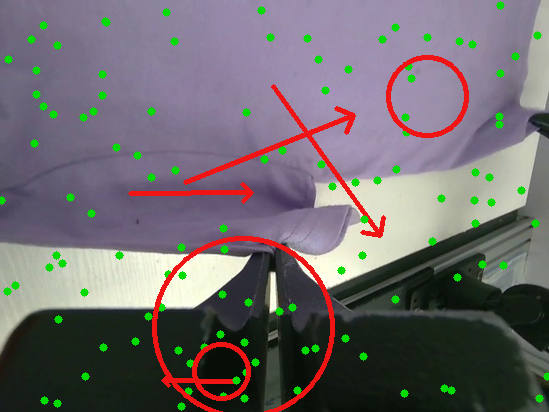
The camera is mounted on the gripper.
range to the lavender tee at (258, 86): 25.1 centimetres
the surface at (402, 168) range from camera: 37.7 centimetres
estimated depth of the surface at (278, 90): 26.1 centimetres
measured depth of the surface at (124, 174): 22.0 centimetres
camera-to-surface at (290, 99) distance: 26.9 centimetres
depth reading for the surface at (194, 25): 21.6 centimetres
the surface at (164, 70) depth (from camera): 21.5 centimetres
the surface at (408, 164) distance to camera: 38.0 centimetres
